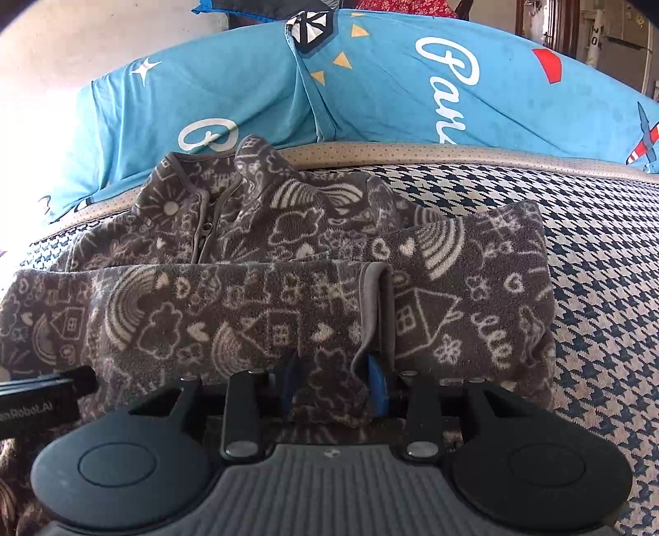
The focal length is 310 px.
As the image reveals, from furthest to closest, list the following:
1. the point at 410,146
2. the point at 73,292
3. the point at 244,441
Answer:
the point at 410,146 → the point at 73,292 → the point at 244,441

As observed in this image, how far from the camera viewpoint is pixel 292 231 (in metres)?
0.229

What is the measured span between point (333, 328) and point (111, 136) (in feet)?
1.210

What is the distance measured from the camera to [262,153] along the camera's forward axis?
0.241 m

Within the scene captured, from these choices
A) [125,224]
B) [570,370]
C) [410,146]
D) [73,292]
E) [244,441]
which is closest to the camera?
[244,441]

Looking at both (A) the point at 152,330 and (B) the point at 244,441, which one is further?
(A) the point at 152,330

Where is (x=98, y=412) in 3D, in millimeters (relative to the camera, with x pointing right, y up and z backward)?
(-149, -80, -142)

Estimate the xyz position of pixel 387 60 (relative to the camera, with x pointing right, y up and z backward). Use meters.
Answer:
(0.062, 0.248, -0.266)

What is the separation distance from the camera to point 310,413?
146 millimetres

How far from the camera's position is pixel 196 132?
29.9 centimetres

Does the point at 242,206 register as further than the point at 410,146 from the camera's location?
No

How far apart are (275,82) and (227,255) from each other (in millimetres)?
204

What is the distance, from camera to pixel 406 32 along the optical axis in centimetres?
25.0

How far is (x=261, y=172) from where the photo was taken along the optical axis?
0.235m

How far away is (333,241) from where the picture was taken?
0.211 metres

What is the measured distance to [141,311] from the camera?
0.569 feet

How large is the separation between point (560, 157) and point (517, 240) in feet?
1.011

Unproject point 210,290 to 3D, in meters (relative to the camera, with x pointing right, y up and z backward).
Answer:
(-0.075, -0.002, -0.182)

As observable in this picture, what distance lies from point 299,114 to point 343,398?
0.945ft

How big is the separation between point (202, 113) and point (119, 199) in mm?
144

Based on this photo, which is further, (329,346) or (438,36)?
(438,36)

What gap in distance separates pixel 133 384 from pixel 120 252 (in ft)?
0.430

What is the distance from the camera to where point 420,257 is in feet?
0.595
